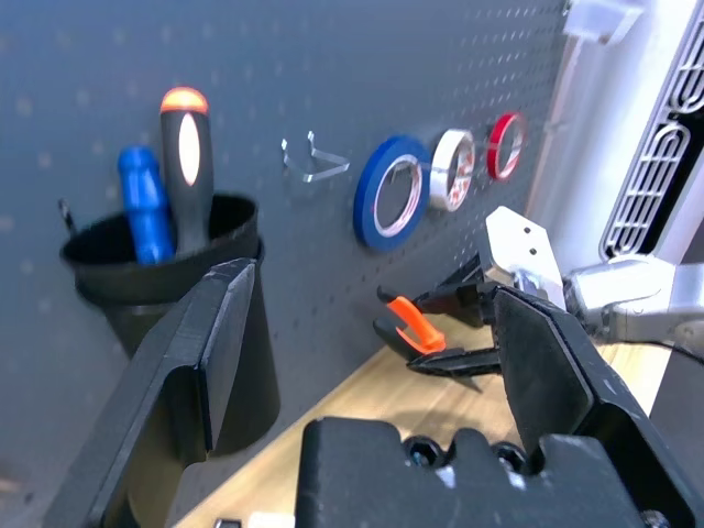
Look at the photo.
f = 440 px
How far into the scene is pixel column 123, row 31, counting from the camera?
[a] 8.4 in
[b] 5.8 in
a
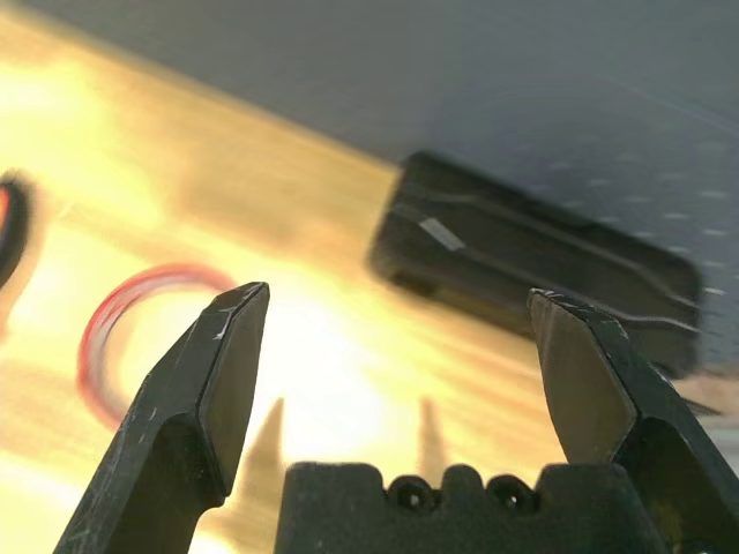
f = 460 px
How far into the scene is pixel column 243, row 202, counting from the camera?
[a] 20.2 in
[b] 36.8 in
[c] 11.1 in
c
